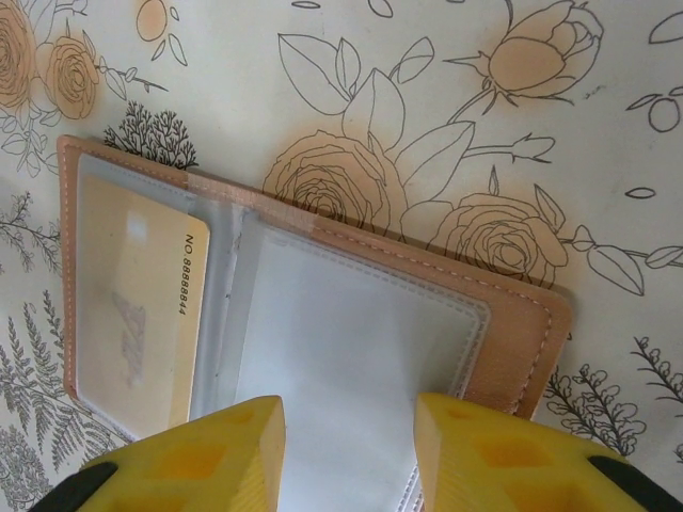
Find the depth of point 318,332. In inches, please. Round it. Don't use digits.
Four inches.

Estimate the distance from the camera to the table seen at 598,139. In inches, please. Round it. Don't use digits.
Three inches.

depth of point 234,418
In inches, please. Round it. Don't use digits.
Three inches.

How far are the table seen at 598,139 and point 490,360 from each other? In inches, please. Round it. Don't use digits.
Two inches.

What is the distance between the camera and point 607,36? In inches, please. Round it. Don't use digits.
Three inches.

